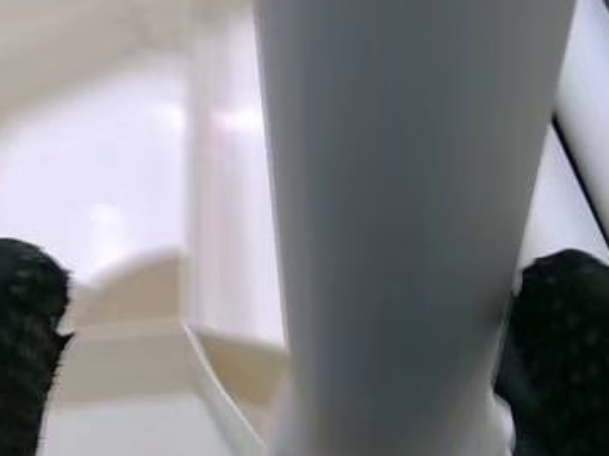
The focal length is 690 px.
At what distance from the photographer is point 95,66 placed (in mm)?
358

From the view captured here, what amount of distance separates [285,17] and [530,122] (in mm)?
30

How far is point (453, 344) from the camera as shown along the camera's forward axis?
9.7 centimetres

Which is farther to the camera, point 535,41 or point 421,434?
point 421,434

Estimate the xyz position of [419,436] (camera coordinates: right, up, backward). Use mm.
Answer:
(18, -33, -111)

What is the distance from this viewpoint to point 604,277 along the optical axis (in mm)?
89

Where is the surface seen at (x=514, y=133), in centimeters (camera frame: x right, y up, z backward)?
(2.3, 1.1, -8.0)

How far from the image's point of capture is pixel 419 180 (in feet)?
0.26

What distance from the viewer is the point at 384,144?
2.96 inches

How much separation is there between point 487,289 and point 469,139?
0.03 meters

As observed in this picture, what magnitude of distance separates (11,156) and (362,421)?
0.26m

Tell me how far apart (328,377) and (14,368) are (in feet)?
0.15

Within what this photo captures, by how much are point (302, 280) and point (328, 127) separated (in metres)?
0.03

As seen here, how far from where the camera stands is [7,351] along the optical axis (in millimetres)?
72

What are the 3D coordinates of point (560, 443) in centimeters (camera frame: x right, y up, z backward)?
(3.0, -2.6, -8.5)

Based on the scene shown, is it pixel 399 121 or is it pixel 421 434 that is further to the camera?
pixel 421 434

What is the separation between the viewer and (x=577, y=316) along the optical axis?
0.279 ft

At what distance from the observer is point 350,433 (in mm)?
113

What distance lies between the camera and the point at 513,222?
0.09m

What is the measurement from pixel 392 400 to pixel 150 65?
0.947ft
